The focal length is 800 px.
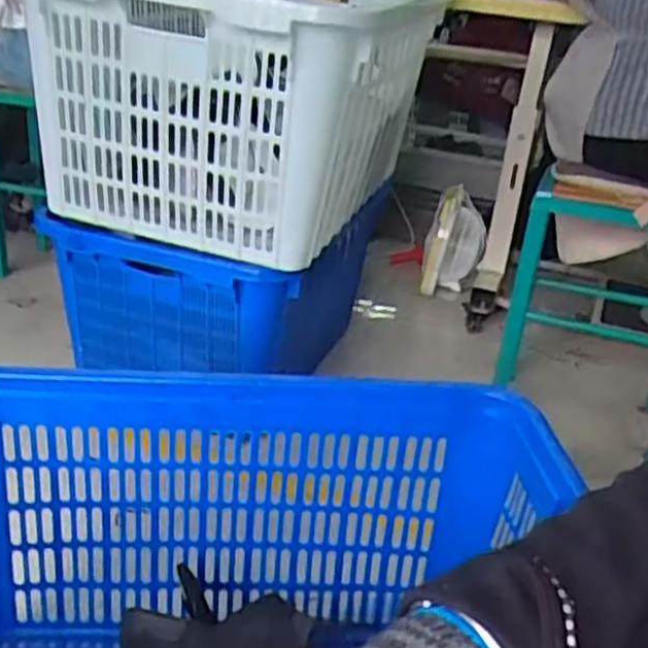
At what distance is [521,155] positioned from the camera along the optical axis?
6.448 feet

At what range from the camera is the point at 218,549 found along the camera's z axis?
1057 mm

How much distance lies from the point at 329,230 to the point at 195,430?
0.773 m

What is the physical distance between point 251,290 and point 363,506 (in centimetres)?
45.0

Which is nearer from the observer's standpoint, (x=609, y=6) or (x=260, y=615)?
(x=260, y=615)

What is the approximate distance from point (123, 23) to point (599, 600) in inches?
42.19

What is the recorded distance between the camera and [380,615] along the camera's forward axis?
3.591ft

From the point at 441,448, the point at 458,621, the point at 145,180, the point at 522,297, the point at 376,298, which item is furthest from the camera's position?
the point at 376,298

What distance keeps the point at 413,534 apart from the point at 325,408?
233 millimetres

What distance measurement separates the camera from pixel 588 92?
5.151 feet

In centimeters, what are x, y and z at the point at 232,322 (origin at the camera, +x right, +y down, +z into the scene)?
(-16.0, -0.1, 138.6)

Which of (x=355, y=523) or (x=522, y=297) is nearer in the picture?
(x=355, y=523)

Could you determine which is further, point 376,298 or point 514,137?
point 376,298

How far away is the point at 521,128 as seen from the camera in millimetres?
1912

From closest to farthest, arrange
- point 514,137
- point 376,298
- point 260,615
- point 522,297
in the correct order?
point 260,615 → point 522,297 → point 514,137 → point 376,298

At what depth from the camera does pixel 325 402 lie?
976 millimetres

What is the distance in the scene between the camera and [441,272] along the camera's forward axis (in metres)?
2.286

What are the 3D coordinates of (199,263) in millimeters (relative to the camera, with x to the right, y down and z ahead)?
(-206, -100, 1317)

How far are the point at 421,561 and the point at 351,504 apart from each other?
13.3 cm

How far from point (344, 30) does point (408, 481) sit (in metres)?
0.596

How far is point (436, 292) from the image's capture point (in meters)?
2.341

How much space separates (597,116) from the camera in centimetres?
145.1

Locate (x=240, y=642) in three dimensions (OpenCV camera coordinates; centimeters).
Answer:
(-9.6, 36.8, 90.2)
